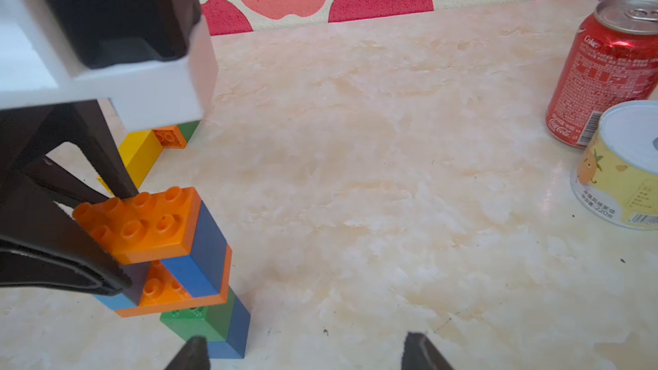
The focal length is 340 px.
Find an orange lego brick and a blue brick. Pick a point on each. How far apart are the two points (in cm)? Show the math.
Orange lego brick: pixel (144, 229), depth ~ 15.5 cm
Blue brick: pixel (197, 269), depth ~ 16.4 cm
Difference in the image plane ~ 2.9 cm
Depth difference = 16.4 - 15.5 = 0.9 cm
Distance = sqrt(difference in the image plane**2 + depth difference**2) = sqrt(2.9**2 + 0.9**2) = 3.0 cm
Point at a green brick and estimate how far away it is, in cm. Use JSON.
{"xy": [204, 321], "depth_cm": 21.7}
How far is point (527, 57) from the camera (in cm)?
43.4
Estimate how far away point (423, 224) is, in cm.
30.8
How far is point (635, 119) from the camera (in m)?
0.270
